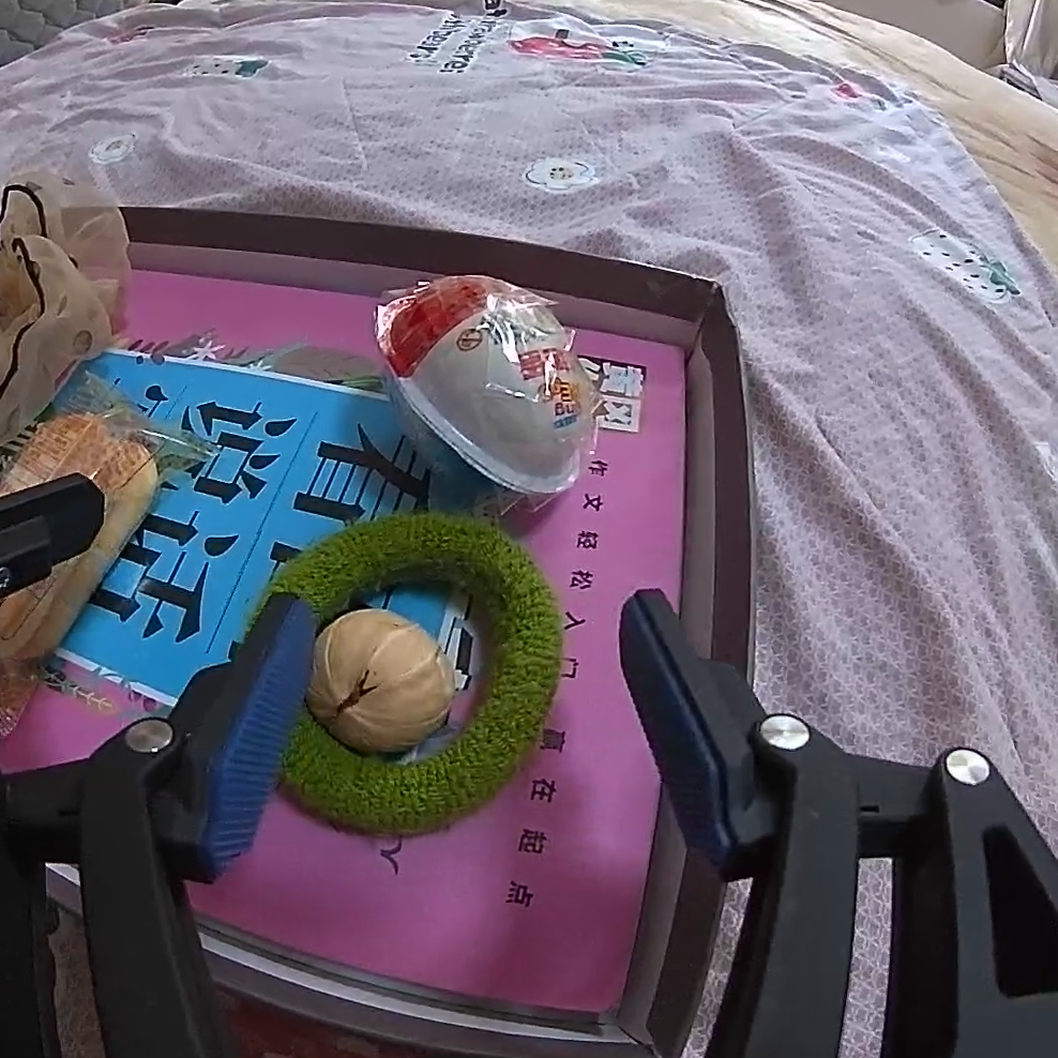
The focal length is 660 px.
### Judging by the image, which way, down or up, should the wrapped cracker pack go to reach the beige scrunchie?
up

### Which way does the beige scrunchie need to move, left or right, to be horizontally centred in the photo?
right

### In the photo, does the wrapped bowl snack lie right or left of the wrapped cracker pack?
right

